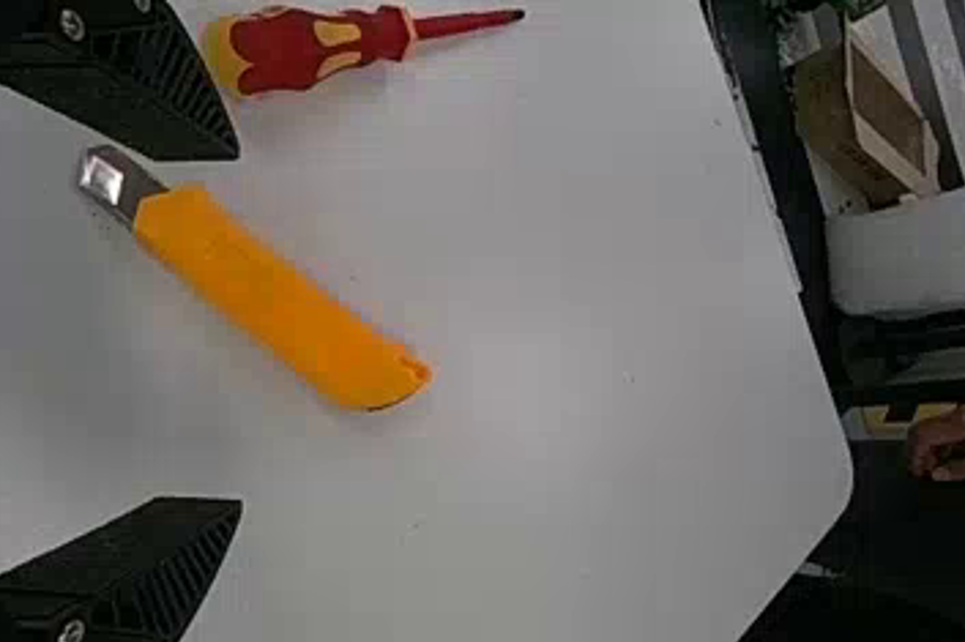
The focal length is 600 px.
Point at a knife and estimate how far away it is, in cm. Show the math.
Position in the image: (280, 299)
Endpoints: (86, 150), (401, 400)
Size in the image = sqrt((401 - 86)^2 + (400 - 150)^2) = 402 px
True size: about 14.8 cm
Distance = focal length * true size / size in the image = 600 * 14.8 / 402 = 22.1 cm
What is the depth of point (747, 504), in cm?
40.2
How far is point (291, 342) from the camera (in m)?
0.226
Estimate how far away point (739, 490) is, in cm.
39.9
